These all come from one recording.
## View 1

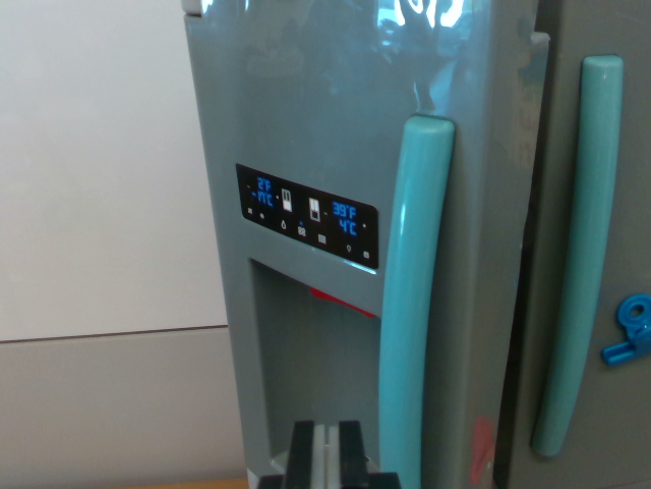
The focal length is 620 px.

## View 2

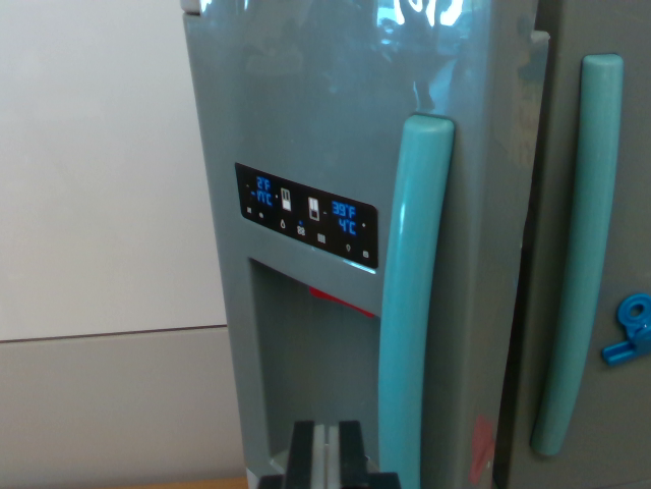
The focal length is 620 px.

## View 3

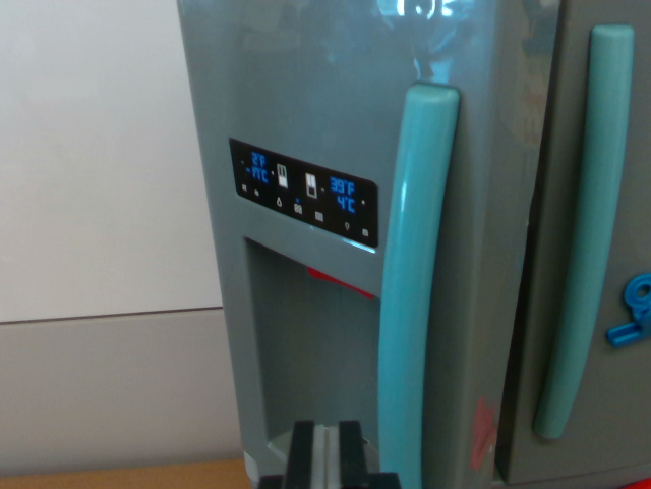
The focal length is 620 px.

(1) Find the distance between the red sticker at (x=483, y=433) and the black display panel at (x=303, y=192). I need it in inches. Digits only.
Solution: 5
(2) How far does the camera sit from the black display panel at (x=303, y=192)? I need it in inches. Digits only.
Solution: 10
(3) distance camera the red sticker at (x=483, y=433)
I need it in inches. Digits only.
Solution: 11
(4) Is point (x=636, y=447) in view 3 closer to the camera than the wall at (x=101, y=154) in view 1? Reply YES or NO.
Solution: YES
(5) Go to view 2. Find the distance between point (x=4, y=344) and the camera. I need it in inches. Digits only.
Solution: 27
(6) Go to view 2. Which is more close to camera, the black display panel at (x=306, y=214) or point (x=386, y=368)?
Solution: point (x=386, y=368)
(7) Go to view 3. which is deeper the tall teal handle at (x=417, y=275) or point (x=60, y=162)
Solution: point (x=60, y=162)
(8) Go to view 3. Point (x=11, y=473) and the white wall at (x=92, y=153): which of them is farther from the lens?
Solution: point (x=11, y=473)
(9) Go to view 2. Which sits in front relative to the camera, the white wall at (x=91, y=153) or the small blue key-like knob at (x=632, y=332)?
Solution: small blue key-like knob
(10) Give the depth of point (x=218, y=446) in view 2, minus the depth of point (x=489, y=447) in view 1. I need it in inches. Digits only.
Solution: 19
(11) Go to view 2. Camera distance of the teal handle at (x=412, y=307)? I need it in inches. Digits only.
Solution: 9
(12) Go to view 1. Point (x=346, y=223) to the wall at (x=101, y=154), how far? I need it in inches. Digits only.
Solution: 17
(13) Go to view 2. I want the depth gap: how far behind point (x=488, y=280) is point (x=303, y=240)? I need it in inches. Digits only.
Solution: 2
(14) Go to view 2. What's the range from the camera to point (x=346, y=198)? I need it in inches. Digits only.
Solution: 10
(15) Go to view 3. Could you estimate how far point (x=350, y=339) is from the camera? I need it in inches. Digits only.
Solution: 14
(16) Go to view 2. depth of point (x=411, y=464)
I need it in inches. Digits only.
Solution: 10
